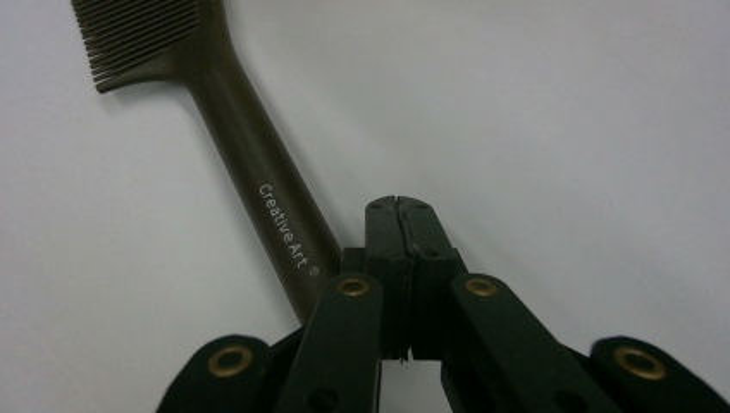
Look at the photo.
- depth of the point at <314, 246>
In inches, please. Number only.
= 3.4
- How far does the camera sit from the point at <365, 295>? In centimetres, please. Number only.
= 6.8
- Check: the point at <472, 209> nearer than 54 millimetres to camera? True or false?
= false
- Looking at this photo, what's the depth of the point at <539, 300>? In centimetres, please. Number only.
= 11.9
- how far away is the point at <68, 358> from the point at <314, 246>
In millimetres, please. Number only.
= 80
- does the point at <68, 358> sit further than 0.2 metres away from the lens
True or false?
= false
